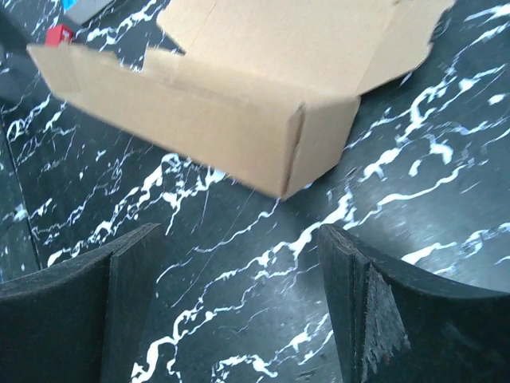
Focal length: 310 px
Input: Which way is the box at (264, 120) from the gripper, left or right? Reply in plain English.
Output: With respect to the fingers, the box at (264, 120) is located on the right.
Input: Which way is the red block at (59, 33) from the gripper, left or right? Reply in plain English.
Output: With respect to the fingers, the red block at (59, 33) is located on the left.
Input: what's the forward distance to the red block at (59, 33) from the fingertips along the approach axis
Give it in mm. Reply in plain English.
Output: The approach depth from the fingertips to the red block at (59, 33) is about 325 millimetres.
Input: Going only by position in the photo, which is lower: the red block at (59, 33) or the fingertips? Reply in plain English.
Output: The fingertips are lower in the photo.
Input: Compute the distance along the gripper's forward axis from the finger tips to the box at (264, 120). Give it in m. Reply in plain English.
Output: Moving straight along its axis, the tool tip reaches the level of the box at (264, 120) after 0.044 metres.
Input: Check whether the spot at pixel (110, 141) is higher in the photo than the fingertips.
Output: Yes.
